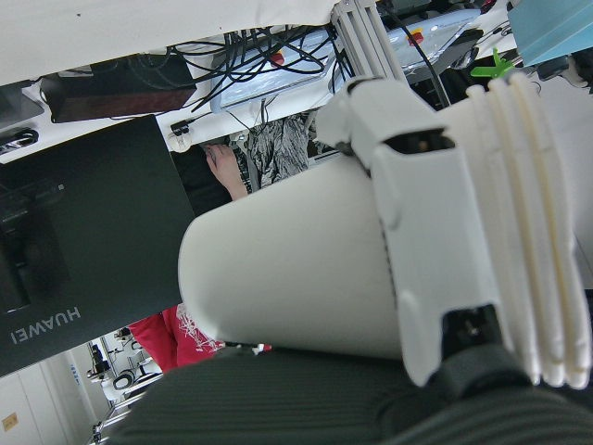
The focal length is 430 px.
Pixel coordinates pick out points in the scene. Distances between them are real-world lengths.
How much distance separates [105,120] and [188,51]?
24.9 centimetres

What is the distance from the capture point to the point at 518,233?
85mm

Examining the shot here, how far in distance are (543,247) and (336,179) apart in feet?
0.164

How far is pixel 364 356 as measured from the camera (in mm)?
110

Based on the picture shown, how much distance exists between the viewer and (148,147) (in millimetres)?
709

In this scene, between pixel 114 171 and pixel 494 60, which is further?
pixel 494 60

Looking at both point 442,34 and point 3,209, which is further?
point 442,34

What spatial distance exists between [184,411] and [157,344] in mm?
1306

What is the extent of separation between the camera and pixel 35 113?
2.400 ft

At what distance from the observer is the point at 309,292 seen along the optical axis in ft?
0.357

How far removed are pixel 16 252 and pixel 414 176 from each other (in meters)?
0.738

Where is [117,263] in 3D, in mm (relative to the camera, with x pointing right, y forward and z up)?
(-283, 671, -60)

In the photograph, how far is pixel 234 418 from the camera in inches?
3.20

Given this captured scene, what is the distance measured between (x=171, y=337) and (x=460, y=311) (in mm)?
1342

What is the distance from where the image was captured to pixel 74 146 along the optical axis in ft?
2.294

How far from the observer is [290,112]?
4.210ft

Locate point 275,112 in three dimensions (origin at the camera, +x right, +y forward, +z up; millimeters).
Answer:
(-64, 1221, 320)

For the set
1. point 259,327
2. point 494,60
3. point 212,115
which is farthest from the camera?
point 494,60

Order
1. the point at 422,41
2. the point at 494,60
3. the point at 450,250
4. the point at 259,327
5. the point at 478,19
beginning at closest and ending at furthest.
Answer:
the point at 450,250 < the point at 259,327 < the point at 422,41 < the point at 478,19 < the point at 494,60

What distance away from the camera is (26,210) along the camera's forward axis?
2.209ft

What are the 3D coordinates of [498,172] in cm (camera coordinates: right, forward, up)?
(4.0, 8.6, 1.1)

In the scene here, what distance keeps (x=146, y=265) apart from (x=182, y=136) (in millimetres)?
500

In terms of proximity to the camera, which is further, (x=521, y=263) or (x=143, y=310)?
(x=143, y=310)
